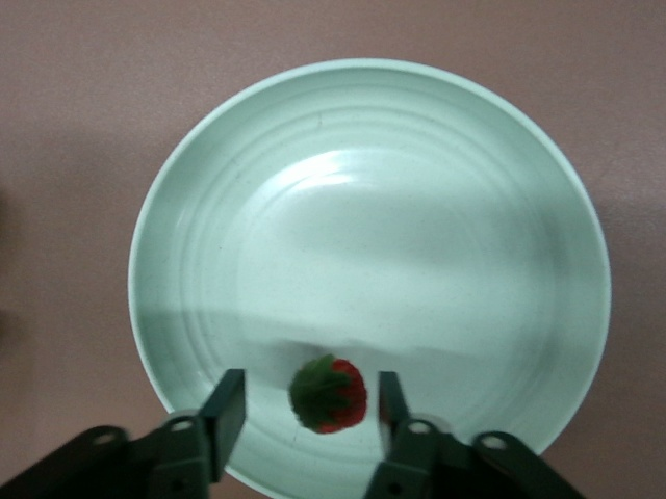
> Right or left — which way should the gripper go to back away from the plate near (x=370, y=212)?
left
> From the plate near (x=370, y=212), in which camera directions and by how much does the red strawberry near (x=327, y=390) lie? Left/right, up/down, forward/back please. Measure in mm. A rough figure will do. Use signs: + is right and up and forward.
-19, -78, -7
